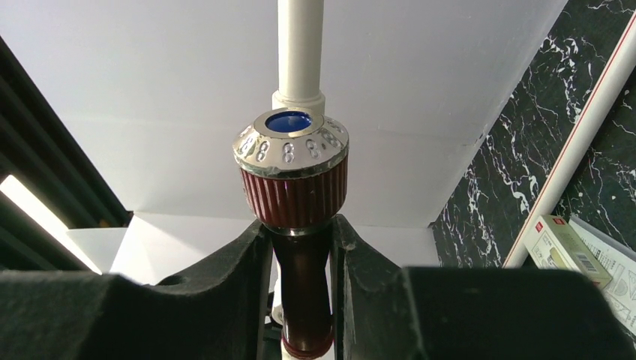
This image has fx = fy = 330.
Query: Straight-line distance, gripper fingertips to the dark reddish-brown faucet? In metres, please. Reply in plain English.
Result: Straight-line range from the fingertips to the dark reddish-brown faucet: 0.046 m.
